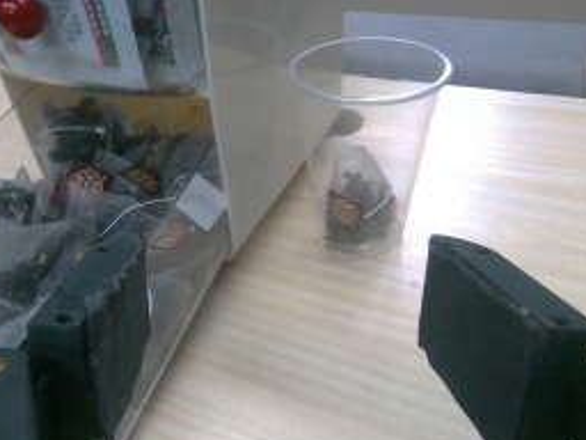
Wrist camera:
Seen from the camera, the cup at pixel <367, 140> lies at a depth of 21.7 centimeters.
Between pixel <165, 205> and pixel <470, 301>, the more distant from the lens is pixel <165, 205>.
Seen from the camera, pixel <147, 5> lies at a depth of 17.1 centimeters.
Pixel <8, 319> has a depth from the camera of 16.5 centimeters.
When pixel <449, 21> and pixel <410, 163> are compared by distance to the camera, the closer is pixel <410, 163>.
The distance from pixel <449, 21> to the cup at pixel <367, 140> is 224.5 centimeters.
From the viewpoint of this photo, pixel <463, 420> is 19.8 centimeters away.
